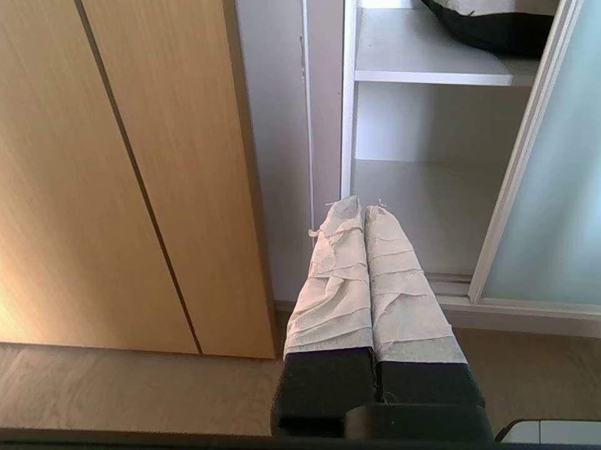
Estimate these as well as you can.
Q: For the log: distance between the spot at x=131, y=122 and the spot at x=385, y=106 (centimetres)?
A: 81.9
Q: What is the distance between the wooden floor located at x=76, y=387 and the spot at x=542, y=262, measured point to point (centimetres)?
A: 95.1
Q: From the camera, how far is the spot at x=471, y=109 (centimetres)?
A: 109.0
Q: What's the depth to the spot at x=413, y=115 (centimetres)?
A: 113.3
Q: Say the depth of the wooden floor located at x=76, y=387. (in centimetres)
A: 83.5
